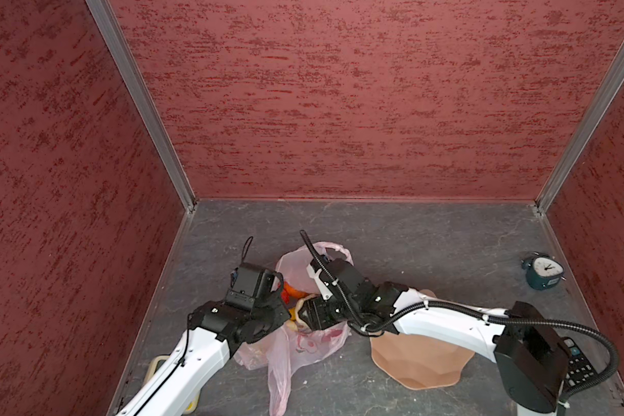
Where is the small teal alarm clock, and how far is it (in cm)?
(543, 271), 101.8 cm
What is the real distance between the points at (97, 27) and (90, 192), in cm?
36.8
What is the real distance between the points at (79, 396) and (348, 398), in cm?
56.6
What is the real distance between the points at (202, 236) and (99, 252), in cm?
33.5
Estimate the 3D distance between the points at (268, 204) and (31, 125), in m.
0.655
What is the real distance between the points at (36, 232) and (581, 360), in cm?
118.0
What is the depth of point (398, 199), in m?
1.279
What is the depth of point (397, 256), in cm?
110.3
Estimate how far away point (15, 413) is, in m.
0.624
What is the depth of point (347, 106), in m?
0.996
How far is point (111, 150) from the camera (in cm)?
86.9
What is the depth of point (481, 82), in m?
0.947
